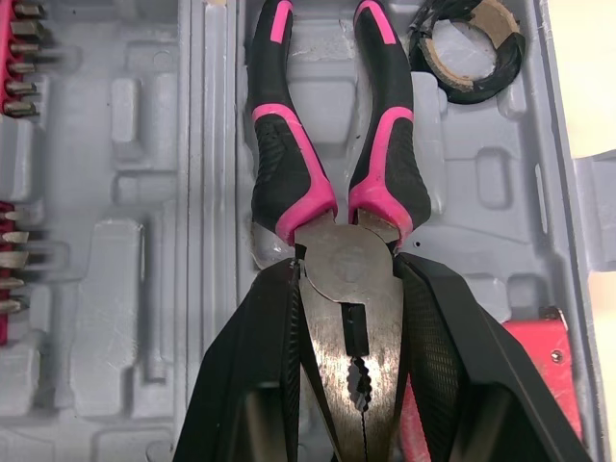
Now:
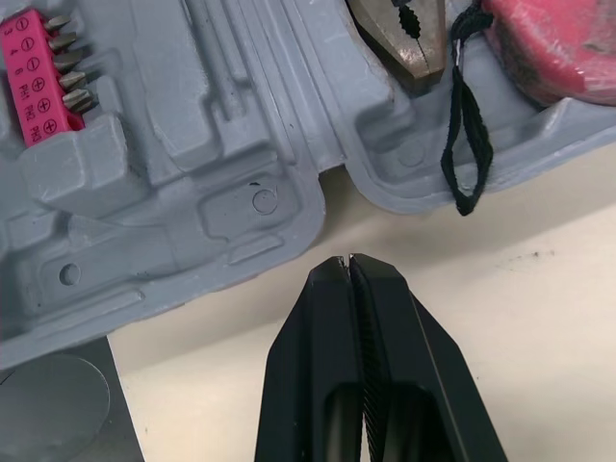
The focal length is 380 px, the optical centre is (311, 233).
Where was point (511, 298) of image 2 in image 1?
out of view
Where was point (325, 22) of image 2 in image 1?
hidden
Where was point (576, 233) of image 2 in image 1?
out of view
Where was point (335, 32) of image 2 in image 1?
hidden
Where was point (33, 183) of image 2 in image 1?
out of view
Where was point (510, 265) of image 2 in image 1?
out of view
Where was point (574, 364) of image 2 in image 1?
out of view
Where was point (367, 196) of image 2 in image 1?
out of view
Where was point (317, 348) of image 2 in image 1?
on the gripper
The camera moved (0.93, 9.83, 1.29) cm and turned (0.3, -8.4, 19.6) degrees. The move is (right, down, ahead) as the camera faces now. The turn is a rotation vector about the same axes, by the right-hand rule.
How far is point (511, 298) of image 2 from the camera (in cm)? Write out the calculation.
Match in image 1: out of view, so can't triangulate
Estimated depth ≈ 11.4 cm
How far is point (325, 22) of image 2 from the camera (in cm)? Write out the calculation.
Match in image 1: hidden, so can't triangulate
Estimated depth ≈ 11.1 cm
